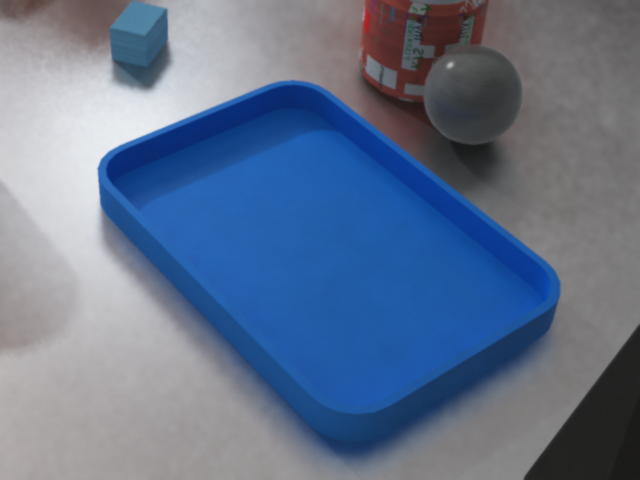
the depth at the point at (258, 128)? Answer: 0.834m.
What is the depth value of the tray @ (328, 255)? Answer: 0.746m.
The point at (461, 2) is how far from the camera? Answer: 0.822m.
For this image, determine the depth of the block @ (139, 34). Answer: 0.865m.
